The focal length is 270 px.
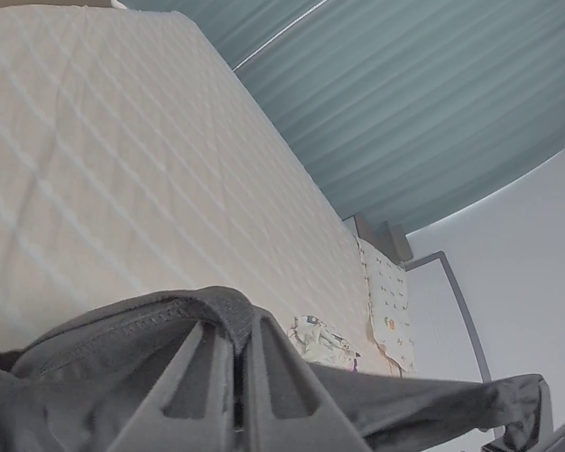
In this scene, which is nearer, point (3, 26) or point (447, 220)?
point (3, 26)

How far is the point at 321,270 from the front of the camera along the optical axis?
1.064 m

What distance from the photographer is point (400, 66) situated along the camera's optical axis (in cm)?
135.7

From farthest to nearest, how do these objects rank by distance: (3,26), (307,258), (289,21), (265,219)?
1. (289,21)
2. (307,258)
3. (265,219)
4. (3,26)

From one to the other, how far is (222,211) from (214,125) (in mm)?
316

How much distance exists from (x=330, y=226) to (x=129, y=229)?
3.606ft

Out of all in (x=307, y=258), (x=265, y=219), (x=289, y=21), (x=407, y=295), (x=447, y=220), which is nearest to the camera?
(x=265, y=219)

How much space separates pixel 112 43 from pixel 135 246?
0.534m

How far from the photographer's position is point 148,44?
0.644 metres

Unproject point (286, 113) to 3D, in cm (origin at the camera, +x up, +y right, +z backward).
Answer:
(68.3, 3.6, -159.4)

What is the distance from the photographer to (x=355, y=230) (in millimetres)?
1987

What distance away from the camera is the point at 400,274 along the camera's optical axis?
1.759 m

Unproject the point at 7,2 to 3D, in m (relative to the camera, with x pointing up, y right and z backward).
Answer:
(0.877, -1.119, -0.519)

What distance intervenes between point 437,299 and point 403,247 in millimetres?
503

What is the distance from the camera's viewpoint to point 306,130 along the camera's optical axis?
1663mm

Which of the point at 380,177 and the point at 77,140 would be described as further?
the point at 380,177

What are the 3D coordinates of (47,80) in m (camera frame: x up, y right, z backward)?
(0.244, -0.414, -0.328)

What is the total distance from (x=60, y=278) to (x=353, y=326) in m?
1.059

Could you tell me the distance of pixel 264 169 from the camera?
98.8 cm

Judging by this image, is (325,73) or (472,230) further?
(472,230)

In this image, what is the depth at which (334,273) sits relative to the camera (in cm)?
117.4

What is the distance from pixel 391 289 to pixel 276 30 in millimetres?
1581

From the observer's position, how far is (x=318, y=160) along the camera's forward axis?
1788 mm
